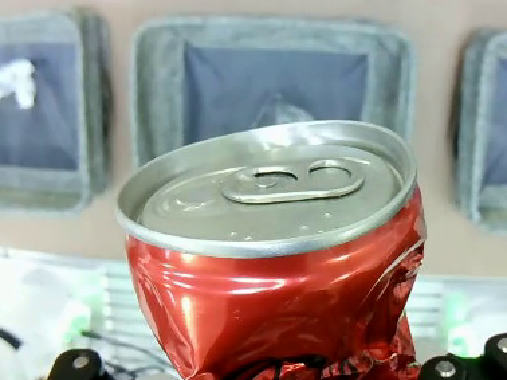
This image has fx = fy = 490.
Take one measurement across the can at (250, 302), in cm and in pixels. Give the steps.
Physical span ≈ 6.5 cm
Edges: (142, 309), (407, 294)
Span in the image = √((407 − 142)² + (309 − 294)²) = 265 px
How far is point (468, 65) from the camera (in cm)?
51.1
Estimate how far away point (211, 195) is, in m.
0.129
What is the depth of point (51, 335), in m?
0.703
